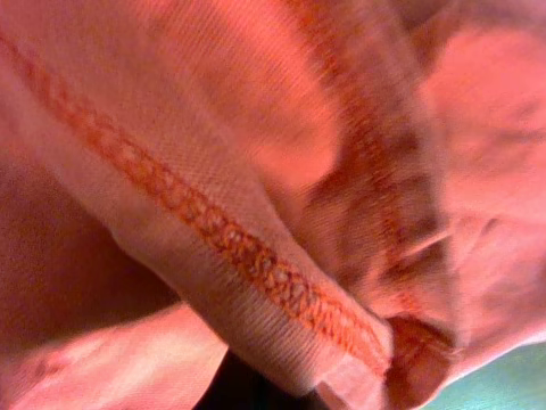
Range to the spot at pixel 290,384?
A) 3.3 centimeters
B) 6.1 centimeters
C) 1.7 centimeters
B
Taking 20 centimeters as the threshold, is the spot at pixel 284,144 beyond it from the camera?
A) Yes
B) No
B
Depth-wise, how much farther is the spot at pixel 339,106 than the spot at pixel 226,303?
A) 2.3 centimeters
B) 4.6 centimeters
A
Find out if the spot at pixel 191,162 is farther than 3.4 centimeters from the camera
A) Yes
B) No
A
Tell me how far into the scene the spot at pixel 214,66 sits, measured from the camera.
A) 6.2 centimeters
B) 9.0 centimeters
B
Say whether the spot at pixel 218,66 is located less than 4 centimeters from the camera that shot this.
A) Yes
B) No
B
